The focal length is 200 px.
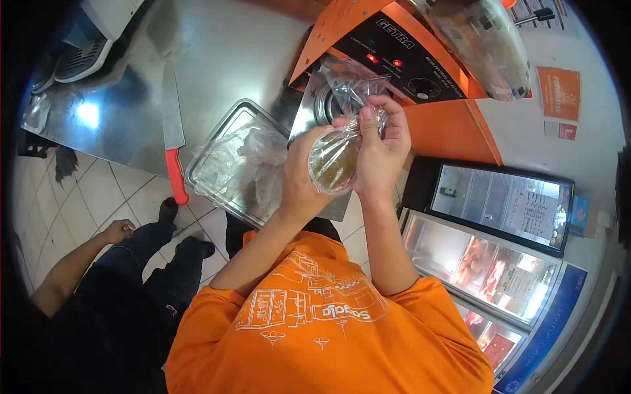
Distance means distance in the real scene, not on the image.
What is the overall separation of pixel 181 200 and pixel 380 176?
409 mm

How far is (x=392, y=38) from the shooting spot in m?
0.179

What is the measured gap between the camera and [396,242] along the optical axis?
288mm

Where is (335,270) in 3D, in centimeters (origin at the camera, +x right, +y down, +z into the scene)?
(2.6, 14.9, 39.4)

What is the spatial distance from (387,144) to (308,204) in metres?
0.137

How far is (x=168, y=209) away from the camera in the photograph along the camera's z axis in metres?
0.935

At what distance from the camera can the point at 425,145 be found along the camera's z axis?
5.019 ft

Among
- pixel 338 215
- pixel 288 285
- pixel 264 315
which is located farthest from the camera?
pixel 338 215

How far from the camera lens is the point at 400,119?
0.234m

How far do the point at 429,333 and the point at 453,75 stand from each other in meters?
0.358

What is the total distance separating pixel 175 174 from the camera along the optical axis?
1.164 feet

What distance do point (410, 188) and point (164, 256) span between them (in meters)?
1.936

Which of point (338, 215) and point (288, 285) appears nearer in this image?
point (288, 285)

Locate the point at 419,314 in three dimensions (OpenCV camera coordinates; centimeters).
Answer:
(15.3, 18.5, 25.6)

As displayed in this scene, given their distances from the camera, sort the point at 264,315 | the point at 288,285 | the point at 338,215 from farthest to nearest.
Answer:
the point at 338,215 → the point at 288,285 → the point at 264,315

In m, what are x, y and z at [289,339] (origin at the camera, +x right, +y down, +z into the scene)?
(-0.041, 0.178, 0.206)

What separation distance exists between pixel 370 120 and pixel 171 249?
1315 mm

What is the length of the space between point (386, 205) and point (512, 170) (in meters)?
1.607

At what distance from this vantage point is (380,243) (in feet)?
0.957

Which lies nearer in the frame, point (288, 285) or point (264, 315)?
point (264, 315)

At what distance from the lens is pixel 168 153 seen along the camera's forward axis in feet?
1.130

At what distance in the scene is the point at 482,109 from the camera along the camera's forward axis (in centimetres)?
66.5

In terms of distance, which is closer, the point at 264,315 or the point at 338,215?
the point at 264,315
